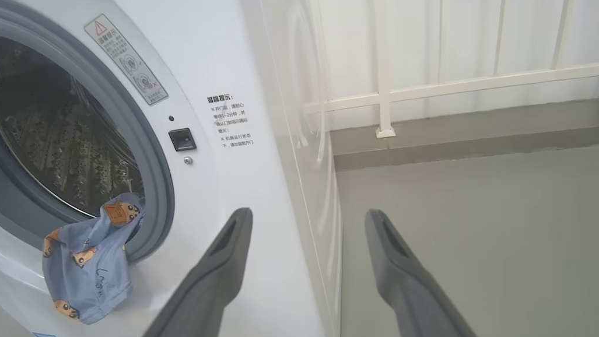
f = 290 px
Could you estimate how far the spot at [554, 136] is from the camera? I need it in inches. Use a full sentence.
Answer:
From the viewpoint of this photo, the spot at [554, 136] is 37 in away.
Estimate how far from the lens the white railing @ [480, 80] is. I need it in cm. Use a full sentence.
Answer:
The distance from the camera to the white railing @ [480, 80] is 103 cm.
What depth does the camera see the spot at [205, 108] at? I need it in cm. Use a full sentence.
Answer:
From the viewpoint of this photo, the spot at [205, 108] is 24 cm away.
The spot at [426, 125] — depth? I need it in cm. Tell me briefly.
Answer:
The spot at [426, 125] is at a depth of 117 cm.
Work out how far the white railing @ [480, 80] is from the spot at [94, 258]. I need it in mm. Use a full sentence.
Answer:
The actual distance between the white railing @ [480, 80] and the spot at [94, 258] is close to 1209 mm.
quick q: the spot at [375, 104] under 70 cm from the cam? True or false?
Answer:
False.
